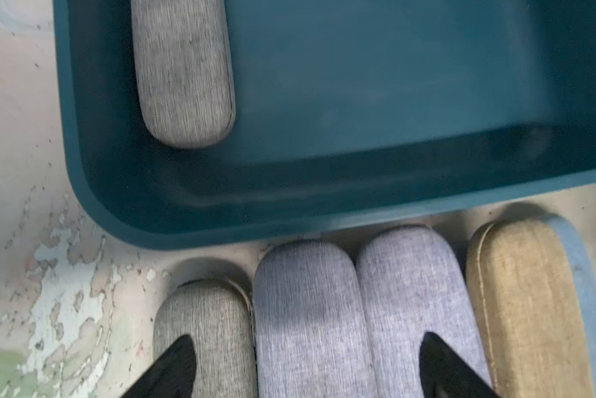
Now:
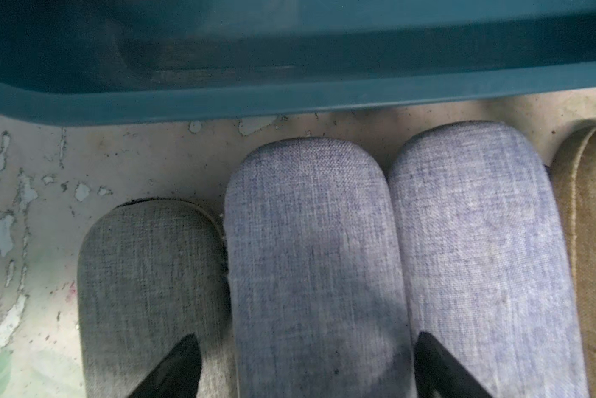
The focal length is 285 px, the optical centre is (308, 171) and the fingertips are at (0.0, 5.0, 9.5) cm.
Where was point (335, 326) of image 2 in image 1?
[323, 365]
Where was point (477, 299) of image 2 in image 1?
[414, 345]
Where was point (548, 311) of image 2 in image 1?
[462, 352]
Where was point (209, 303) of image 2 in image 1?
[241, 354]
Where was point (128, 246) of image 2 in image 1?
[188, 315]
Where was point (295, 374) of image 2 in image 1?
out of view
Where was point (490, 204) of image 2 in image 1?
[417, 282]
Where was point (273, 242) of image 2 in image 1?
[283, 312]
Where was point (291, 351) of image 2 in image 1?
[296, 383]
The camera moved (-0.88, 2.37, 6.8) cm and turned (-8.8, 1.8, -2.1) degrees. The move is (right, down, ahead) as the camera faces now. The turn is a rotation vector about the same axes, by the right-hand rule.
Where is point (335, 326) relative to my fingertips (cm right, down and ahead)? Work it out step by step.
Same point in image 1: (323, 365)
Lens distortion: small
Corrected for the turn = (323, 365) rotated by (8.8, -1.8, 2.1) degrees = (307, 307)
Shift in x = 307 - 335 = -28 px
Pixels from centre = 307 - 308 = -1 px
Depth = (focal length * move right - pixels from centre * move ahead) / shift = (285 * (-0.88) - (-1) * 6.8) / (-28) = (-250.8 - (-6.8)) / (-28) = -244 / (-28) = 8.7 cm
Right of the camera ≈ 0.8 cm
Down from the camera ≈ 4.4 cm
Offset = (right, down, depth) - fingertips = (0.8, 4.4, 8.7) - (0.0, 5.0, 9.5) = (0.8, -0.6, -0.8) cm
Would closing now pinch that exact spot? yes
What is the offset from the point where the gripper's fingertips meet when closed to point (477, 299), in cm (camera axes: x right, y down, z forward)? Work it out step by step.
Same point in image 1: (414, 345)
Lens distortion: small
Corrected for the turn = (414, 345) rotated by (8.8, -1.8, 2.1) degrees = (391, 291)
Shift in x = 391 - 477 = -86 px
Pixels from centre = 391 - 308 = 83 px
Depth = (focal length * move right - pixels from centre * move ahead) / shift = (285 * (-0.88) - 83 * 6.8) / (-86) = (-250.8 - 564.4) / (-86) = -815.2 / (-86) = 9.5 cm
Right of the camera ≈ 5.6 cm
Down from the camera ≈ 4.0 cm
Offset = (right, down, depth) - fingertips = (5.6, 4.0, 9.5) - (0.0, 5.0, 9.5) = (5.6, -1.0, 0.0) cm
Would closing now pinch that exact spot? no
